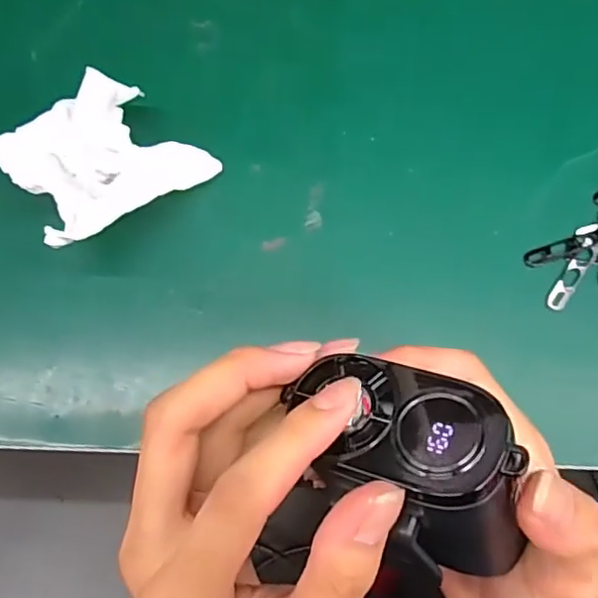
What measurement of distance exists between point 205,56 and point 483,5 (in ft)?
0.551

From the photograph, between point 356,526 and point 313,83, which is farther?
point 313,83

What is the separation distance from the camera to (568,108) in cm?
35.5

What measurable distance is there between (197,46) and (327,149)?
10.0 cm

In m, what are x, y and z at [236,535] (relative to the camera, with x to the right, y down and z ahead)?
(-0.018, 0.065, 0.162)

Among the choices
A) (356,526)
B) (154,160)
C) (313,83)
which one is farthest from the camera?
(313,83)

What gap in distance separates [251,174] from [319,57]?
0.273 feet

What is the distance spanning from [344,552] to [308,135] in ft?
0.799

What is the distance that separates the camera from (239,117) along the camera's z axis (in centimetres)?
34.3

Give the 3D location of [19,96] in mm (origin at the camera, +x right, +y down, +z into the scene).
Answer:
(-160, -115, 341)

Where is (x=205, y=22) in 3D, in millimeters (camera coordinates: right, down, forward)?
(-56, -164, 362)

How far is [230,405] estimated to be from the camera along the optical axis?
185 mm

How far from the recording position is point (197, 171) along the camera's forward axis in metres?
0.324

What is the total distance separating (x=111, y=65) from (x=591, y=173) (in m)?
0.276

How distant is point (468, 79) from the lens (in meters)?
0.359

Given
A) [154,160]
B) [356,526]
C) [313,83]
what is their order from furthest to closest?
[313,83], [154,160], [356,526]

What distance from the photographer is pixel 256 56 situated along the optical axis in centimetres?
35.5

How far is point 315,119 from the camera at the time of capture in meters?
0.346

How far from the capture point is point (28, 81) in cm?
34.5

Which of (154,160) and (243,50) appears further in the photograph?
(243,50)

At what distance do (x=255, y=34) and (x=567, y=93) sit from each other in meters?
0.185

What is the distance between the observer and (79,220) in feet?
0.936
